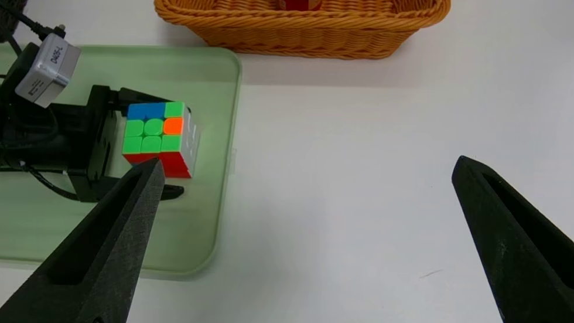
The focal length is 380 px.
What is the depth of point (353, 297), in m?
0.34
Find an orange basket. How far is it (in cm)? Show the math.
Pixel: (366, 35)
Edge pixels: (159, 15), (445, 15)
Apparent span = 445 - 159 = 286 px
Actual span ≈ 27.9 cm
Distance from the camera = focal length × actual span / apparent span = 380 × 27.9 / 286 = 37.1 cm
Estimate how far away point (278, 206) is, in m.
0.38
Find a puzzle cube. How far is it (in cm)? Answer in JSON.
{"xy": [160, 126], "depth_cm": 35.8}
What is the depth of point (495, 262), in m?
0.09
